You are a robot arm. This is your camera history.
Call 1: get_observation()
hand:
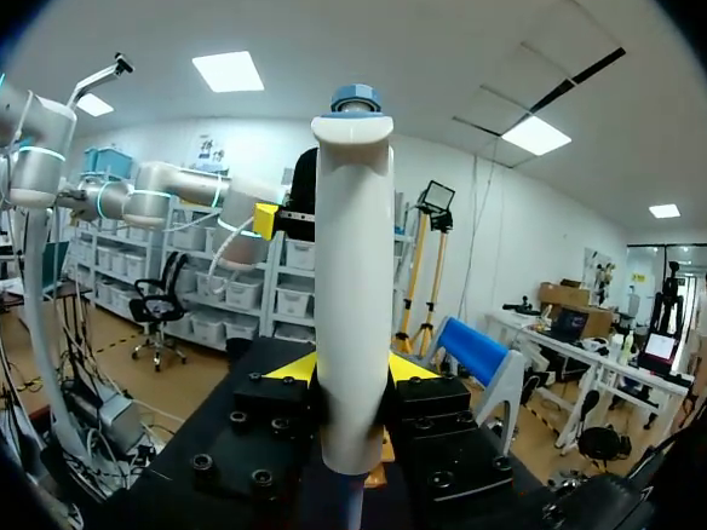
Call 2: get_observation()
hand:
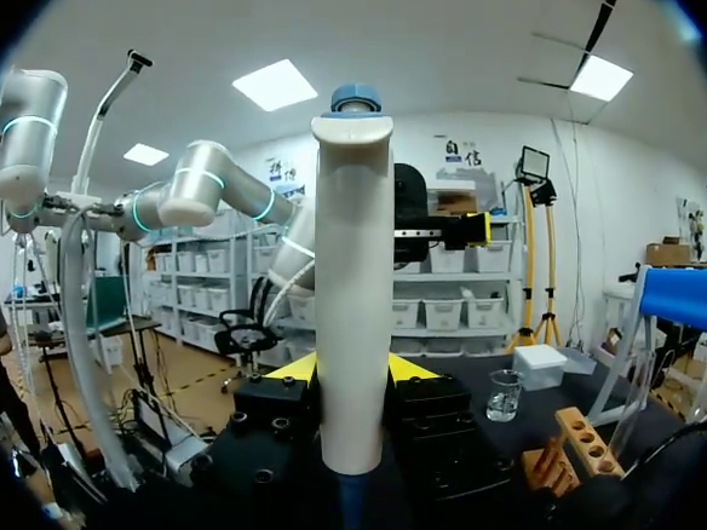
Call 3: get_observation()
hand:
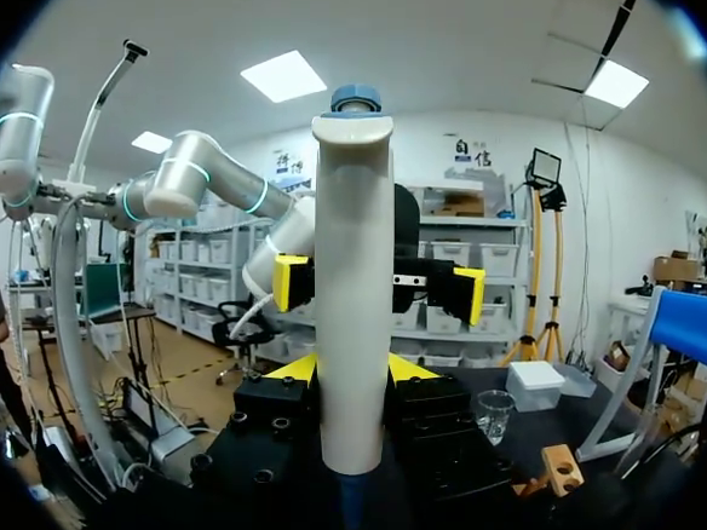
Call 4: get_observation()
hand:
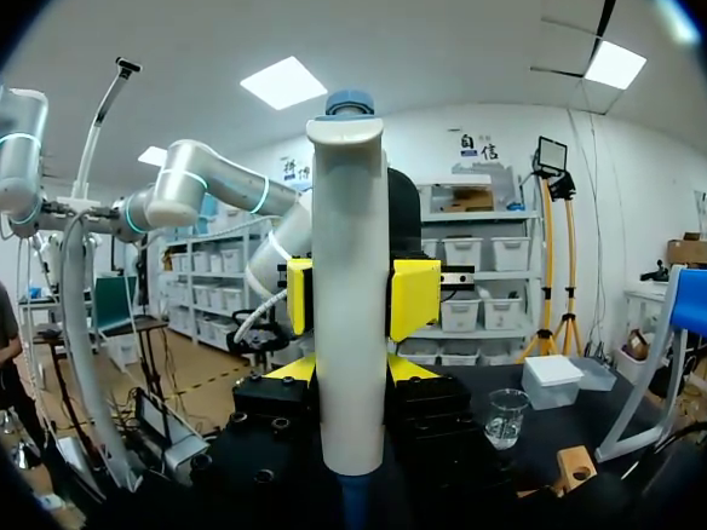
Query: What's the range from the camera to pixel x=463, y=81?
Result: 5.6 feet.
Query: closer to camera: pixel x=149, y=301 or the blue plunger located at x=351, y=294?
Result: The closer one is the blue plunger located at x=351, y=294.
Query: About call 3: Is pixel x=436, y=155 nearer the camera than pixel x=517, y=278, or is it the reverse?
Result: It looks like pixel x=517, y=278 is nearer.
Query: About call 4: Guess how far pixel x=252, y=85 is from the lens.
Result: Close to 5.6 feet.
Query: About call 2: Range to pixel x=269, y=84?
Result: Roughly 5.7 feet.
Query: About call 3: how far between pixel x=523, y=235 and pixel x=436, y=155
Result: Roughly 3.7 feet in a straight line.
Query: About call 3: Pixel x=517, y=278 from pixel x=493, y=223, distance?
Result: Roughly 1.4 feet in a straight line.
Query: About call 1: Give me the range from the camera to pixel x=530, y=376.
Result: I'd say 4.0 feet.
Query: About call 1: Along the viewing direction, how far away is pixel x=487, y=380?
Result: Estimated at 1.1 feet.
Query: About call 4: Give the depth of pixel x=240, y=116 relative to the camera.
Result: That's 7.5 feet.
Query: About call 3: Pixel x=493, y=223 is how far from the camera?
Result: Pixel x=493, y=223 sits about 5.2 feet away.
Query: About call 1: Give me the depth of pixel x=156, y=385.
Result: 4.2 feet.
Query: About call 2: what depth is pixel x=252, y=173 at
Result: About 9.6 feet from the camera.
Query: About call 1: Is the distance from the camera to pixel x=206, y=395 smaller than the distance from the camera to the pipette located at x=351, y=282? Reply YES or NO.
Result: NO
